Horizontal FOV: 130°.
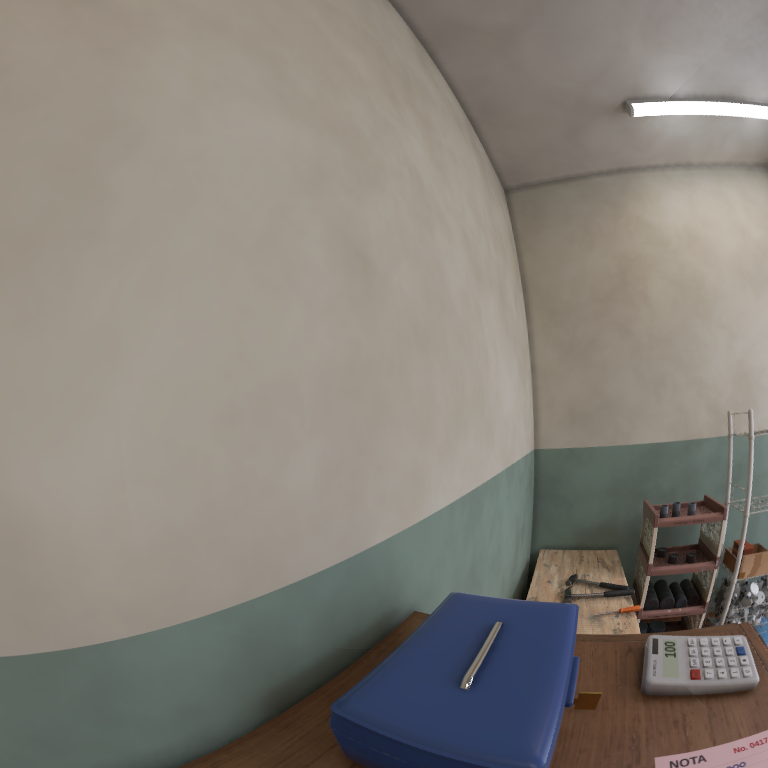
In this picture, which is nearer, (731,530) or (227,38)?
(227,38)

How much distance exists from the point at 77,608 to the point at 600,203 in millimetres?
2342

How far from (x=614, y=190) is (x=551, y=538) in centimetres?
203.2

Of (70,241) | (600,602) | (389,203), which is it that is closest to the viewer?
(70,241)

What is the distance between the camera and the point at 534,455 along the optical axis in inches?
64.43

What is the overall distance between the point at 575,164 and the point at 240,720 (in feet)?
7.910

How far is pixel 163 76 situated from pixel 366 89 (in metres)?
0.428

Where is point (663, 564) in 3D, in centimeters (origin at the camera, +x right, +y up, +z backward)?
(122.7, -79.2, -97.2)

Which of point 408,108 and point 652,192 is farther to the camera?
point 652,192

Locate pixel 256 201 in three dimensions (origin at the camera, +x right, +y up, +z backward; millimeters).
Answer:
(-116, 166, -262)

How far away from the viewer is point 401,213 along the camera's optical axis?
1.676 feet

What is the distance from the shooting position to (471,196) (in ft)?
3.208

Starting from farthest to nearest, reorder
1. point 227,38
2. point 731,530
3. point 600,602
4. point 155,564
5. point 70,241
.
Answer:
point 731,530, point 600,602, point 227,38, point 155,564, point 70,241

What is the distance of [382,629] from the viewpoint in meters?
0.373

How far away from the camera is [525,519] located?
4.510ft

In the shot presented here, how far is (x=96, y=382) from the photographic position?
150 millimetres

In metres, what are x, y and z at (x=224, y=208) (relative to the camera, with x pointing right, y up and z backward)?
(-0.132, 0.146, -0.233)

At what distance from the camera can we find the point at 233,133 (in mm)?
233

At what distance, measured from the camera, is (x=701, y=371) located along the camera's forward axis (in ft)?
3.850

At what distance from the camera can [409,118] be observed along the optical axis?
60.4cm

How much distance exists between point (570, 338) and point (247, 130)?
1746mm

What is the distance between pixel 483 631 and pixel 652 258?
77.34 inches
